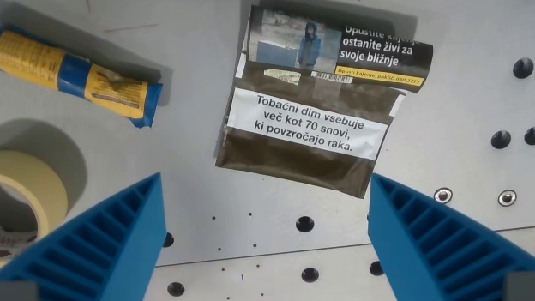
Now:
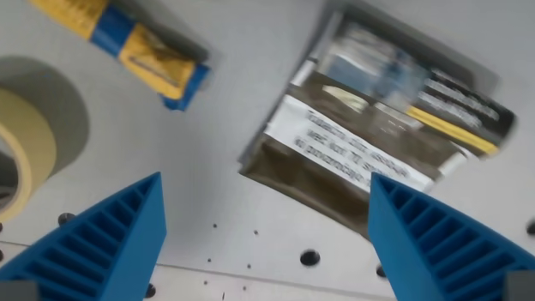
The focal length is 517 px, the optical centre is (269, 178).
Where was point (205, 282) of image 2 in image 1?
[223, 269]
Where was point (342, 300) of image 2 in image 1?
[347, 254]
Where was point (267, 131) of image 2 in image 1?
[228, 124]
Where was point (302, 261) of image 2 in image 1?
[299, 229]
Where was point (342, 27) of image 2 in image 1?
[253, 17]
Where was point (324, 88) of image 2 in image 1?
[265, 73]
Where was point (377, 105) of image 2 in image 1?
[312, 74]
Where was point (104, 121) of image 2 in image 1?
[94, 153]
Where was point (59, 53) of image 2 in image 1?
[42, 108]
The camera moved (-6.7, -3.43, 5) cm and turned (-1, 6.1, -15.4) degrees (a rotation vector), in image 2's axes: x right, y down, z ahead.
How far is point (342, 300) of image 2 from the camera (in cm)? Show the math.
Match in image 1: (347, 254)
Lens distortion: small
Corrected for the turn = (347, 254) rotated by (1, -6.1, 15.4) degrees = (270, 255)
Shift in x = 270 − 342 = -72 px
Pixels from centre = 270 − 269 = 1 px
Depth = (focal length × move right − pixels from centre × move ahead) ÷ shift = (517 × (-6.7) − 1 × 5) ÷ (-72) = (-3463.9 − 5) ÷ (-72) = -3468.9 ÷ (-72) = 48.2 cm
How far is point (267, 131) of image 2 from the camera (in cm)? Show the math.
Match in image 1: (228, 124)
Lens distortion: small
Corrected for the turn = (228, 124) rotated by (1, -6.1, 15.4) degrees = (190, 98)
Shift in x = 190 − 267 = -77 px
Pixels from centre = 190 − 269 = -79 px
Depth = (focal length × move right − pixels from centre × move ahead) ÷ shift = (517 × (-6.7) − (-79) × 5) ÷ (-77) = (-3463.9 − (-395)) ÷ (-77) = -3068.9 ÷ (-77) = 39.9 cm
